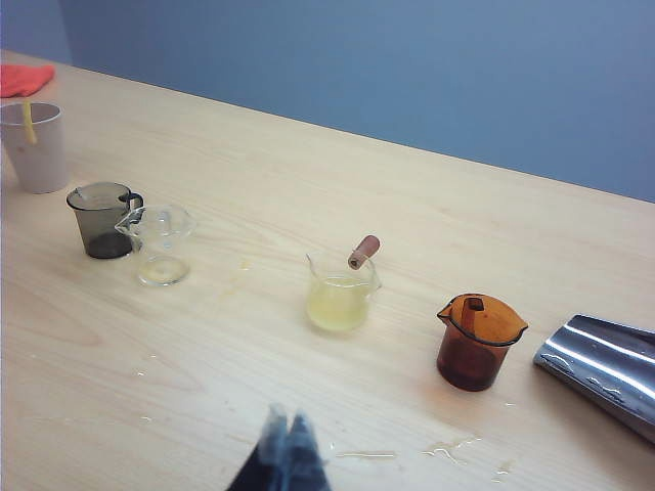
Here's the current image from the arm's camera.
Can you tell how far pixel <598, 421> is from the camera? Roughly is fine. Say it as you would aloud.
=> Fifteen inches
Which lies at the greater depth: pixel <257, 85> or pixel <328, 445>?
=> Pixel <257, 85>
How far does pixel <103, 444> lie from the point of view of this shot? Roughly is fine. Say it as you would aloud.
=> Thirteen inches
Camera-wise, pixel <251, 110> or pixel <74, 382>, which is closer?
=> Pixel <74, 382>
